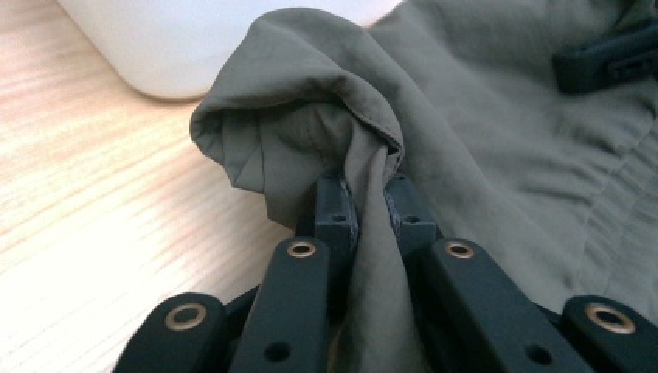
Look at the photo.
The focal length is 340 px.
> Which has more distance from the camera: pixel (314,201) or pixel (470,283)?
pixel (314,201)
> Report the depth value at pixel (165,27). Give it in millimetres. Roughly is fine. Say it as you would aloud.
one hundred forty-five millimetres
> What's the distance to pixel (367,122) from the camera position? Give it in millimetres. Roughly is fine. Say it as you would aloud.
ninety-seven millimetres
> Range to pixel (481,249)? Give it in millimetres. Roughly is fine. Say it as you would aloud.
seventy-one millimetres
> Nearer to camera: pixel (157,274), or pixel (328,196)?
pixel (328,196)
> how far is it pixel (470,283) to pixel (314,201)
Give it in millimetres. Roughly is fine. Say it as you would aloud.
fifty-nine millimetres
